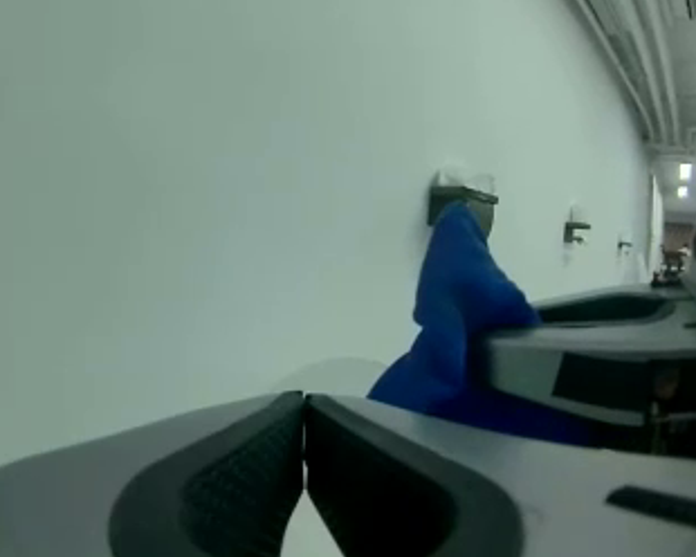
> i need the depth for pixel (501, 380)
Give it in centimeters. Just the number.
13.2
> distance pixel (346, 183) and pixel (501, 380)
Give it in centimeters. Just the number.
59.9
> What's the distance from my viewpoint to the cloth seen at (463, 335) in centimeters? Just the number.
13.8
> distance from camera to pixel (337, 3) in centimeters? Just the number.
58.1
> Nearer to camera: pixel (216, 290), or pixel (364, 131)?
pixel (216, 290)
> How much is the distance from pixel (216, 290) to the cloth seen at (463, 335) in centimeters? Just the number.
48.9
> Is pixel (346, 183) in front of pixel (533, 194), as seen from the camera? (Y/N)
Y
